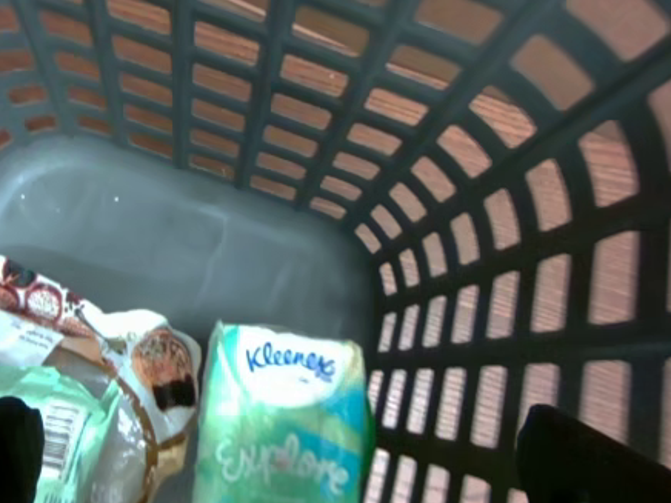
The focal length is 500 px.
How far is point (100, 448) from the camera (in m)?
0.210
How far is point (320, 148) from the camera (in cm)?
22.8
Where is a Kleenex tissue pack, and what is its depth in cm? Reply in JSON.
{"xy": [287, 440], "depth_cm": 15.4}
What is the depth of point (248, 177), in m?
0.271
